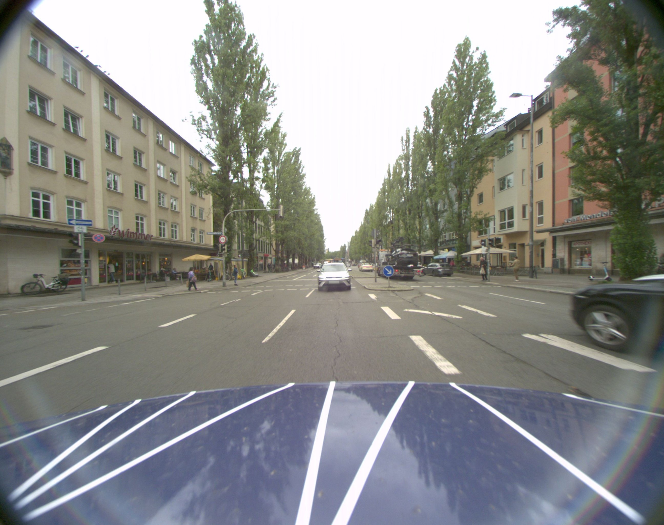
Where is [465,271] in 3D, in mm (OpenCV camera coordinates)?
(16476, 781, 29067)

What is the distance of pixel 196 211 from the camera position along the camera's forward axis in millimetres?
29574

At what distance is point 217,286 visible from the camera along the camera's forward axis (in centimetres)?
1834

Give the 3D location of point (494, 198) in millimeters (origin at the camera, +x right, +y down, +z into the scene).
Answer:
(21256, -8813, 30861)

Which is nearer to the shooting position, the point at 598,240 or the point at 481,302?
the point at 481,302

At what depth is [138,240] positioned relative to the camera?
20529mm

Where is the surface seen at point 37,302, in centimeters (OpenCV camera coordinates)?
(-1450, 184, 1141)

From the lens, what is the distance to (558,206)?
71.4ft

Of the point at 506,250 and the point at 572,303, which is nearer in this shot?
the point at 572,303

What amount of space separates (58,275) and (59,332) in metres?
12.7

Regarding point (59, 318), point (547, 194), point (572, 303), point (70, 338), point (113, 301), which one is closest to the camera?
point (70, 338)

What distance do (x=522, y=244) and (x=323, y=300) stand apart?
2791cm

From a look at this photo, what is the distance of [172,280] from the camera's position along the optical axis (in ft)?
76.3

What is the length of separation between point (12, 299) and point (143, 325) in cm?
1294

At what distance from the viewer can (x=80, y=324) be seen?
7183 mm

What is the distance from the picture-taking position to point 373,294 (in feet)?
40.2

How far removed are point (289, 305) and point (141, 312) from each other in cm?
559

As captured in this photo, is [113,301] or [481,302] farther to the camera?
[113,301]

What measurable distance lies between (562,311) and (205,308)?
483 inches

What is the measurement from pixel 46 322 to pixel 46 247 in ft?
35.3

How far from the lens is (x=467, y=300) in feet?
30.7

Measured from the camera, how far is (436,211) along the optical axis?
1408 inches

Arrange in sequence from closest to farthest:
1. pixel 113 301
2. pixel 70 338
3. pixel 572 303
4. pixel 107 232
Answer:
pixel 70 338, pixel 572 303, pixel 113 301, pixel 107 232
